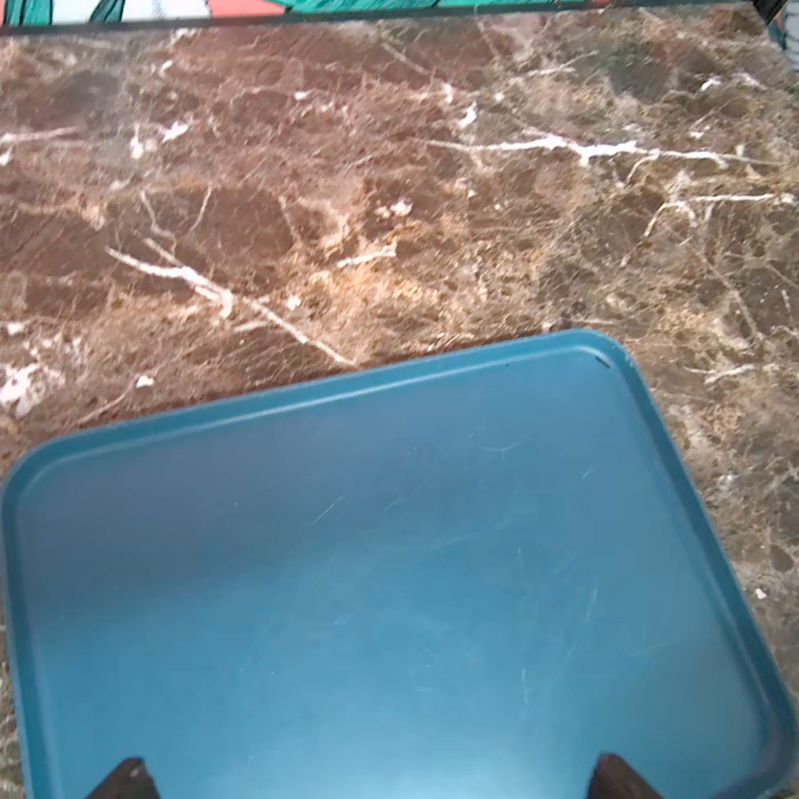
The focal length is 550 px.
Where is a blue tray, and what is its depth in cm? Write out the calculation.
Position in the image: (372, 592)
Edge pixels: (22, 748), (744, 602)
Apparent size = √((744 - 22)² + (748 - 602)²) = 737 px
Real size ≈ 38.2 cm
Depth = focal length × real size / apparent size = 550 × 38.2 / 737 = 28.5 cm
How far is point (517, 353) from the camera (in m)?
0.356
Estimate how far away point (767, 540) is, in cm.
35.4
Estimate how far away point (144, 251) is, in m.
0.335
